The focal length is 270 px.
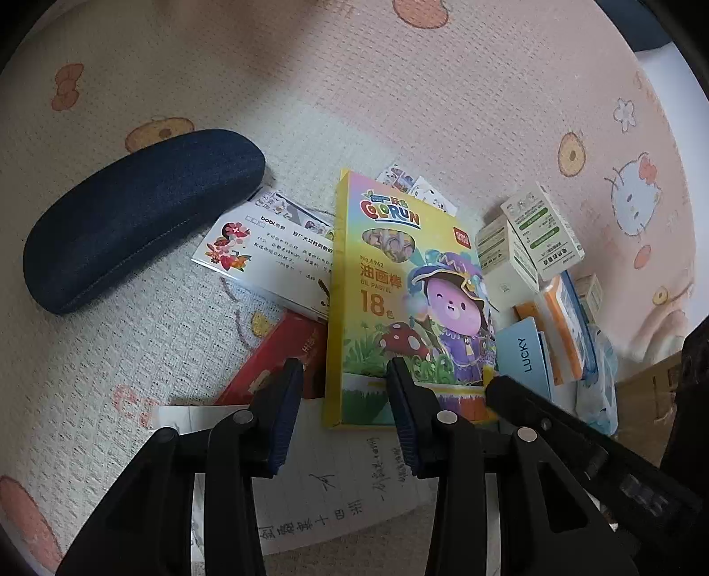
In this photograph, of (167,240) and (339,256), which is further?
(339,256)

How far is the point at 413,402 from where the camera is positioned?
8.8 centimetres

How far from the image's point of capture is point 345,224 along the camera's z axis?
0.16 meters

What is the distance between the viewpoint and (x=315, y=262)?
154mm

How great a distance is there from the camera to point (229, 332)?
121 millimetres

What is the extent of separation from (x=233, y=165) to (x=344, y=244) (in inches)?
3.03

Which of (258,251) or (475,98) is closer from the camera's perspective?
(258,251)

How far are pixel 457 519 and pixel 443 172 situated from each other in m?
0.29

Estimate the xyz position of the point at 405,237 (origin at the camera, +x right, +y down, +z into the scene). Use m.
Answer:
(0.035, -0.034, 0.181)

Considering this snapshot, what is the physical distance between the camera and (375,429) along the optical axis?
11.9 cm

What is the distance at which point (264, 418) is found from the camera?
0.07 metres

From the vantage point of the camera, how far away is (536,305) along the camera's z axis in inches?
8.66

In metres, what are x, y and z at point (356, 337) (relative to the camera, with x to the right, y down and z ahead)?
(0.001, 0.024, 0.131)

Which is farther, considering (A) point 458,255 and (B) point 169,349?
(A) point 458,255

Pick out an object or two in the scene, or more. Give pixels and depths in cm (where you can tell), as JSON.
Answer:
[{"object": "white card", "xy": [270, 262], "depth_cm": 14.1}, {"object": "pink blanket", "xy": [399, 88], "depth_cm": 19.7}, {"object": "red packet", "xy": [279, 359]}, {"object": "dark blue glasses case", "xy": [140, 218]}, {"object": "yellow crayon box", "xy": [401, 307], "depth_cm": 15.2}]

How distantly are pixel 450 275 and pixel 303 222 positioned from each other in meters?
0.11

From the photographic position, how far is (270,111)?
0.18 meters

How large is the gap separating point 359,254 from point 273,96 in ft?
0.54
